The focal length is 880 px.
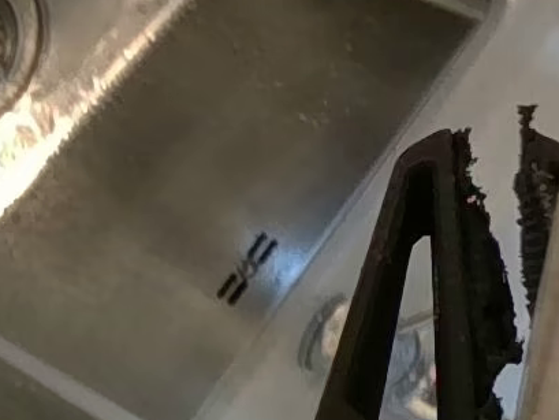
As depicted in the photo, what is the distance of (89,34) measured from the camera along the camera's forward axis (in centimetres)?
60.9

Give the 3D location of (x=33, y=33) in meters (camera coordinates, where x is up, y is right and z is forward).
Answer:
(0.110, -0.151, 0.571)

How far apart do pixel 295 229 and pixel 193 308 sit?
0.264 ft

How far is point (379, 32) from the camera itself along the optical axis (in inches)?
24.56

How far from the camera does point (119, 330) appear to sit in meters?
0.56

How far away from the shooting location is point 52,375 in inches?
21.94

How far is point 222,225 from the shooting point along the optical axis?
58.1 cm

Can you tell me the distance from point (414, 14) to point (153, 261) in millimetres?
252

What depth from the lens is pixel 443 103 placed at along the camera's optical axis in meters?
0.59

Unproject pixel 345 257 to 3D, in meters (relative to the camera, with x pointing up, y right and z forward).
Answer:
(-0.030, 0.042, 0.559)

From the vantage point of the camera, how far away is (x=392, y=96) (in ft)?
1.97

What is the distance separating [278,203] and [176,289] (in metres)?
0.08

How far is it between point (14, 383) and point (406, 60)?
0.33 m

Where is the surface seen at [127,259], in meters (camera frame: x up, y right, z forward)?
(-0.031, -0.095, 0.583)

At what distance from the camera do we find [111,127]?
0.63 m

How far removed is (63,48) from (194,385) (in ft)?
0.77

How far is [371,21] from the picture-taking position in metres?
0.63
